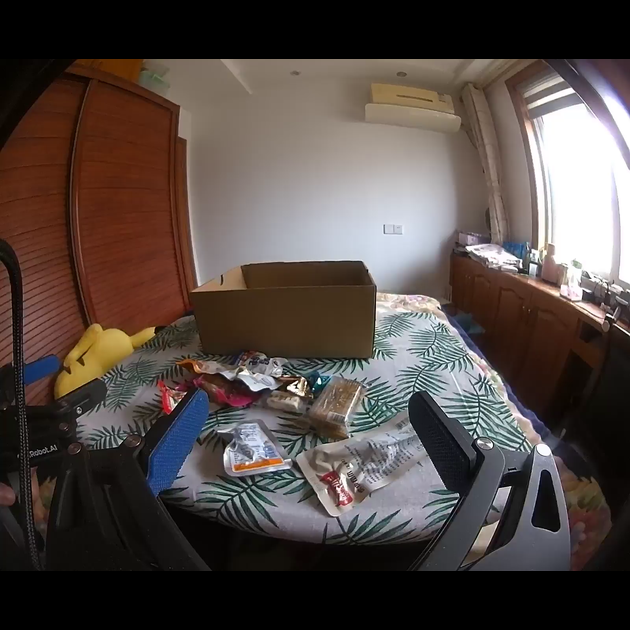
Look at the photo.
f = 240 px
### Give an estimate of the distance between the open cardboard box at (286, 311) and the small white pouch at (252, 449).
0.21 m

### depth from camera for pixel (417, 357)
0.38 m

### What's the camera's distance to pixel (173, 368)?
0.38 m

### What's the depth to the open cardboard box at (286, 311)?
0.37 m

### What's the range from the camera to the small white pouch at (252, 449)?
0.21 m

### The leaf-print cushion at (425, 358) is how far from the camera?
0.37 m

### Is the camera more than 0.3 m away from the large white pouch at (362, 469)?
no

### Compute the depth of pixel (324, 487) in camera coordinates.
0.18 m

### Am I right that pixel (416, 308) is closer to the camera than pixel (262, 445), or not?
no

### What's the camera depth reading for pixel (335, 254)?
2.16 m

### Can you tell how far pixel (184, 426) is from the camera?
0.08 m

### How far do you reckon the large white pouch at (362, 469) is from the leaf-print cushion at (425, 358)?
0.25 m

